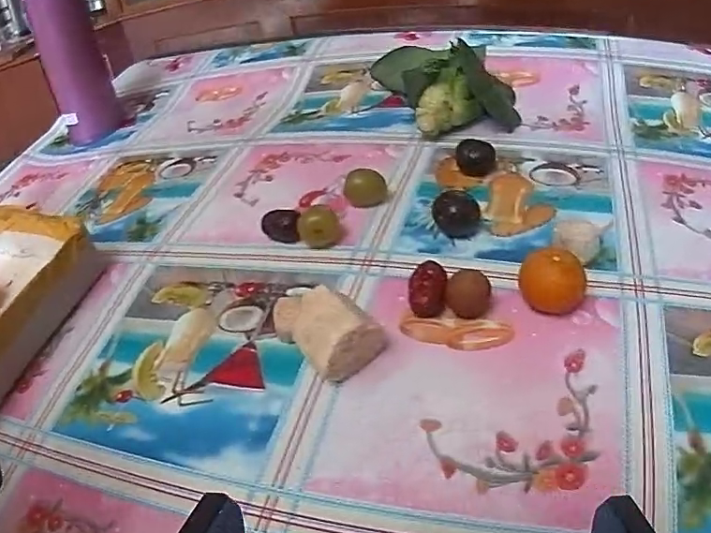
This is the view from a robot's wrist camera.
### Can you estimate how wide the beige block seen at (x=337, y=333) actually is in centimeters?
4 centimetres.

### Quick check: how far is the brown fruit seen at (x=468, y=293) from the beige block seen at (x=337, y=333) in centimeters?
7 centimetres.

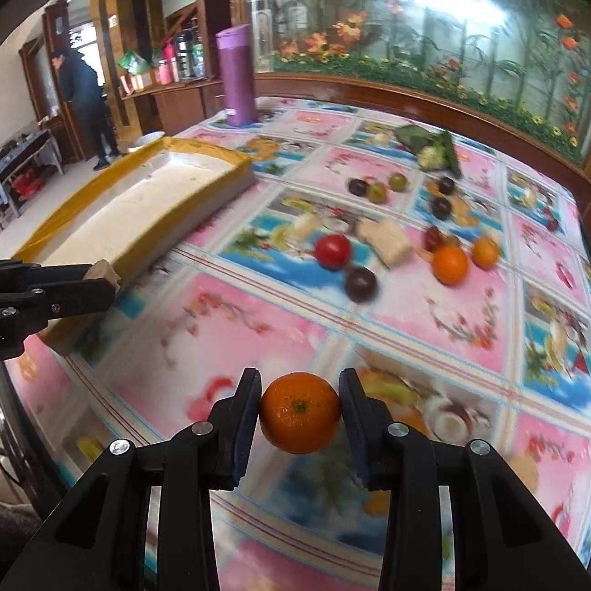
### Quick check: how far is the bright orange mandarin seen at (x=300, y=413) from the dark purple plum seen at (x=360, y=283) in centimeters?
13 centimetres.

